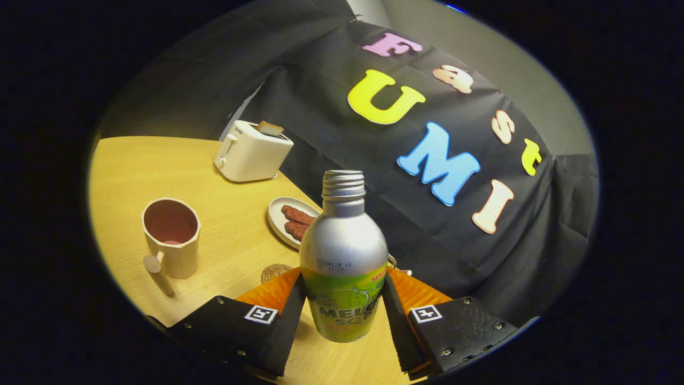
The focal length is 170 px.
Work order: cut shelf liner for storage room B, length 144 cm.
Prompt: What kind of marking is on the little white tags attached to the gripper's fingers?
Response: Black-and-white square marker patterns

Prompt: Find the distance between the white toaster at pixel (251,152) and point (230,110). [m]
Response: 0.576 meters

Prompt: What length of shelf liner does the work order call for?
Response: The work order calls for 144 cm of shelf liner.

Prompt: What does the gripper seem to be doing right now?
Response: Holding a bottle

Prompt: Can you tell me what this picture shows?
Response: A gripper holds an open metallic bottle over a yellowish table with a mug, a toaster and a plate of food, in front of a black cloth with colorful letters.

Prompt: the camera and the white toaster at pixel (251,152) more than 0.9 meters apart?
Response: No.

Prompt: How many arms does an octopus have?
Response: An octopus has eight arms.

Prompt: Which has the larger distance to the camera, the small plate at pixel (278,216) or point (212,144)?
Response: Point (212,144), by depth.

